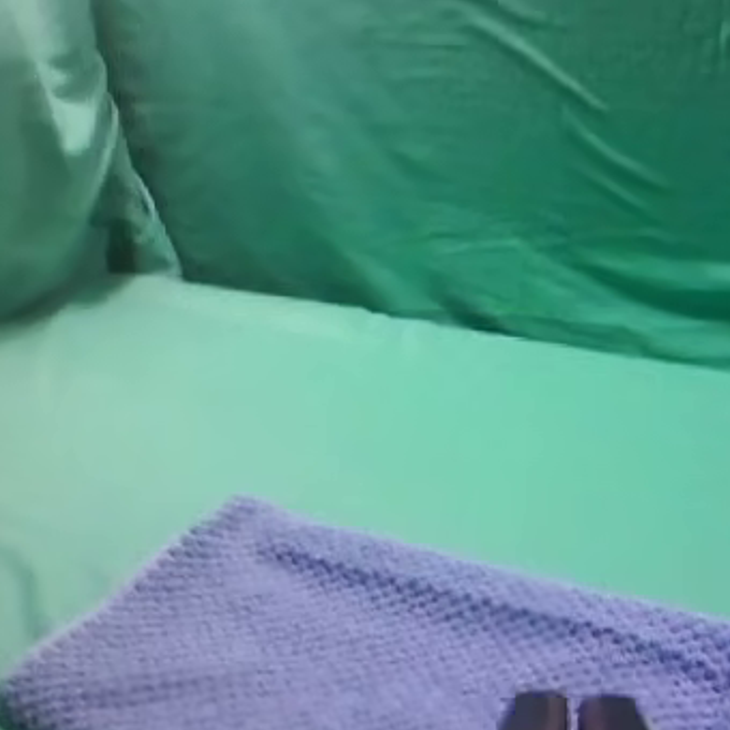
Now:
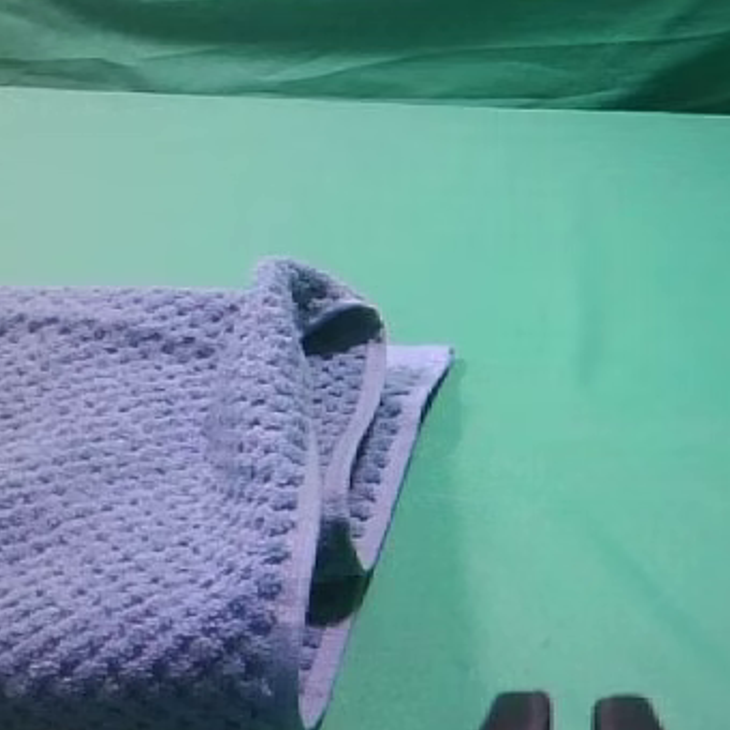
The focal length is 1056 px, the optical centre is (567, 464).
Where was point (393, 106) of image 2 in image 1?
out of view
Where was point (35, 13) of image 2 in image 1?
[578, 287]
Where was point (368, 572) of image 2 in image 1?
out of view
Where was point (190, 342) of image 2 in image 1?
[700, 665]
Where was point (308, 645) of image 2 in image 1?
out of view
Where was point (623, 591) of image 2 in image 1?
out of view
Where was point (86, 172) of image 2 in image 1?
[609, 443]
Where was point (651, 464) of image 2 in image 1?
out of view
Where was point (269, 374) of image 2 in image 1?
out of view
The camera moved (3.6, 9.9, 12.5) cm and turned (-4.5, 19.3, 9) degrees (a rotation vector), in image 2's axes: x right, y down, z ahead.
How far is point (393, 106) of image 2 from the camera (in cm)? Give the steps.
Same point in image 1: out of view, so can't triangulate
Depth ~ 65.6 cm
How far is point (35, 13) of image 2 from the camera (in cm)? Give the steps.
Same point in image 1: (578, 287)
Lens distortion: small
Without the rotation = (578, 287) rotated by (4.5, -19.3, -9) degrees = (170, 216)
Parallax in y = 216 - 13 = 203 px
Pixels from centre = 216 - 464 = -248 px
Depth = (focal length * move down - pixels from centre * move ahead) / parallax = (1056 * 9.9 - (-248) * 12.5) / 203 = (10454.4 - (-3100)) / 203 = 13554.4 / 203 = 66.8 cm
